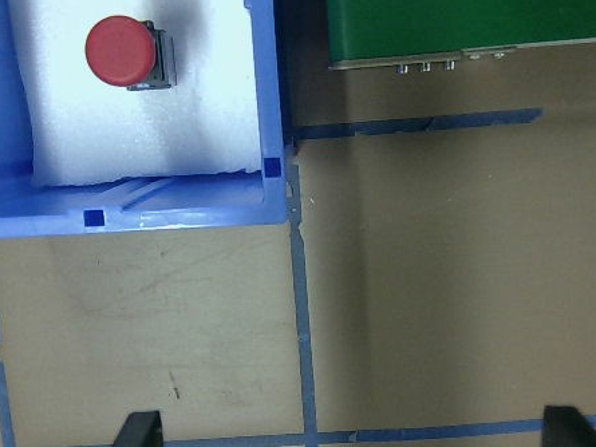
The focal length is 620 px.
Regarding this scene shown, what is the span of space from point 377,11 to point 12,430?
0.41 metres

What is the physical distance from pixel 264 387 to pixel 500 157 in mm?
245

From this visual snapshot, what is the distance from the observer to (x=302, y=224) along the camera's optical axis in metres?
0.45

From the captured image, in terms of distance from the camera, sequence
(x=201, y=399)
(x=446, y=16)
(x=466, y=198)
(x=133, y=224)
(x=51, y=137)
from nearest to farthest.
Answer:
(x=133, y=224), (x=446, y=16), (x=51, y=137), (x=466, y=198), (x=201, y=399)

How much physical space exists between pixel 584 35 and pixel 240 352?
1.048ft

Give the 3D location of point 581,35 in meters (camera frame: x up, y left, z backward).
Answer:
(0.112, -0.169, -0.363)

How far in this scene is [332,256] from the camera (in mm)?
458

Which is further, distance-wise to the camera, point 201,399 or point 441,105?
point 201,399

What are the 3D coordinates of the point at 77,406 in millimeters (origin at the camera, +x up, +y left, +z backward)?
(-141, 170, -484)

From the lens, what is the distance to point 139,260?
462 mm

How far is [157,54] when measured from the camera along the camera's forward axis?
14.83 inches

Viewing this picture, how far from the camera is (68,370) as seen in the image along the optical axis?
0.48m

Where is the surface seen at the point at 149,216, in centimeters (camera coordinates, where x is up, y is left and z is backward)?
(0.4, 7.6, -31.6)

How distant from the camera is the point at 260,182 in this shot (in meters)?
0.38

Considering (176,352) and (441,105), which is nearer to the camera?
(441,105)

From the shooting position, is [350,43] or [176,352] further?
[176,352]

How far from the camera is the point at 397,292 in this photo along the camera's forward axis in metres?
0.46

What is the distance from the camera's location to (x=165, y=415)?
48.4cm

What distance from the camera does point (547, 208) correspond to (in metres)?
0.45

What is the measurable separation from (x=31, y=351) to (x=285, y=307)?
7.77 inches

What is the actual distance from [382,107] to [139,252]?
0.677 feet

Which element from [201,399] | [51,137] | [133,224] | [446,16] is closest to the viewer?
[133,224]

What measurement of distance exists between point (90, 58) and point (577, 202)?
343 mm
